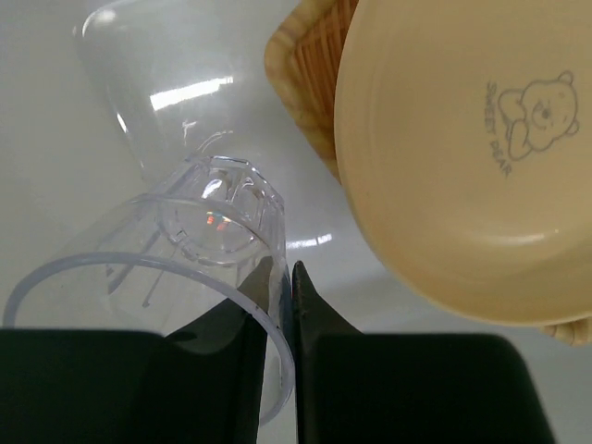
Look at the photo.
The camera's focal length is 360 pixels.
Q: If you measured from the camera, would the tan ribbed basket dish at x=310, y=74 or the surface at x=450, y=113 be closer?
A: the tan ribbed basket dish at x=310, y=74
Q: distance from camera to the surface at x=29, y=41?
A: ~172 mm
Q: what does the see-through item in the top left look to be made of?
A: Clear plastic
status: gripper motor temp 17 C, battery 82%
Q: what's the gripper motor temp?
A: 17 C
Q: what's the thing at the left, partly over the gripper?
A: It's a clear cup.
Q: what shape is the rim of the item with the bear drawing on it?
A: Round, with a curved edge
